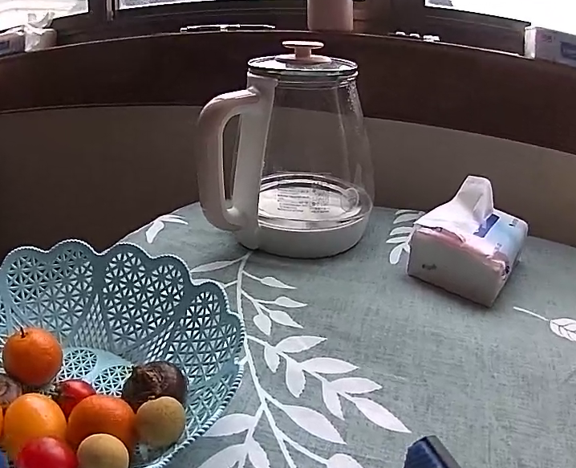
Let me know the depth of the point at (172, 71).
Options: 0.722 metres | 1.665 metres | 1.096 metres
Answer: 0.722 metres
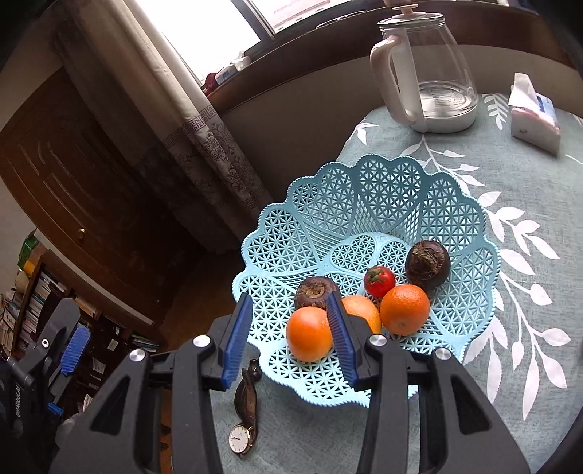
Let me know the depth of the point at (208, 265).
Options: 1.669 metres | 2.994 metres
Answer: 1.669 metres
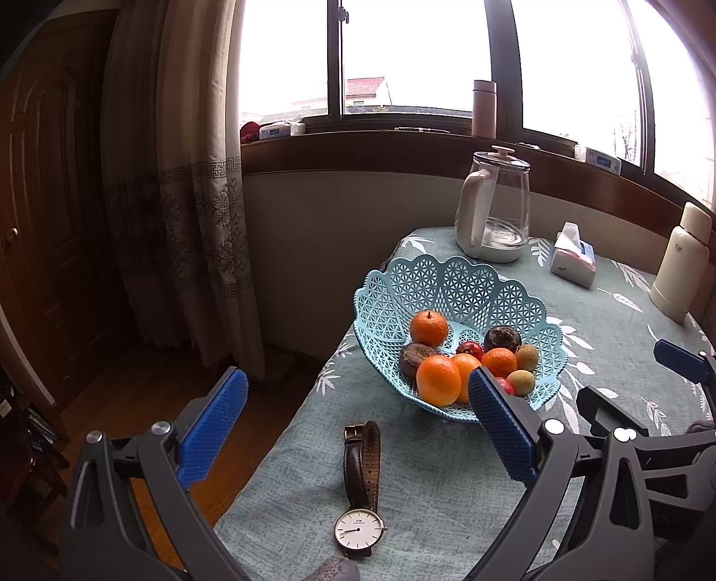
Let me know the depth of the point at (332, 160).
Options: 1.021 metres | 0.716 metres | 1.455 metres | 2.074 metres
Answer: 0.716 metres
